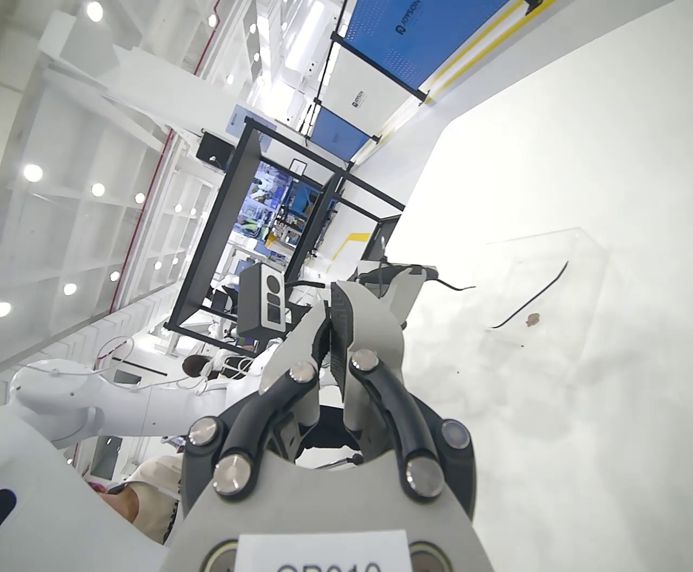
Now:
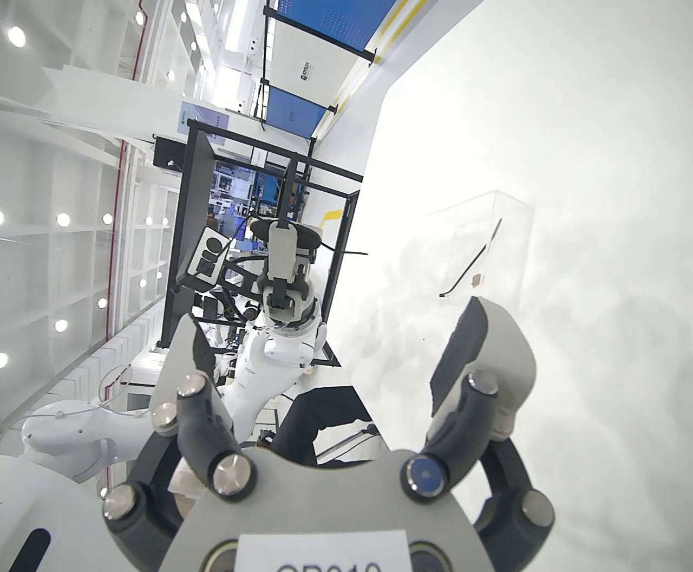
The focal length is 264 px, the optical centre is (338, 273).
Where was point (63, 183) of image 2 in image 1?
[107, 155]
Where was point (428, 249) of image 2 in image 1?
[476, 281]
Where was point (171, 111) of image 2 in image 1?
[224, 111]
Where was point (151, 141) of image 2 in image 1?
[199, 135]
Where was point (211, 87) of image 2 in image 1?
[265, 97]
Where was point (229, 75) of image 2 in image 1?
[284, 89]
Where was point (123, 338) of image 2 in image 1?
[126, 314]
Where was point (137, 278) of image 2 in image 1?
[153, 259]
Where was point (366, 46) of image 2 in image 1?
[420, 87]
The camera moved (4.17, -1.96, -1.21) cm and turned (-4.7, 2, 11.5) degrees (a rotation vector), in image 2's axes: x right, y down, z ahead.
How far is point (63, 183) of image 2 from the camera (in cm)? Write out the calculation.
Match in image 1: (107, 155)
Lens distortion: too large to triangulate
Depth by eye ≈ 258.6 cm
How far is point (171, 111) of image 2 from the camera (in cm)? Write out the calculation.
Match in image 1: (224, 111)
Lens distortion: small
Without the rotation = (224, 111) rotated by (4.7, -2, -11.5) degrees = (172, 106)
Shift in y = 106 - 111 = -5 px, too small to triangulate
Depth by eye ≈ 213.0 cm
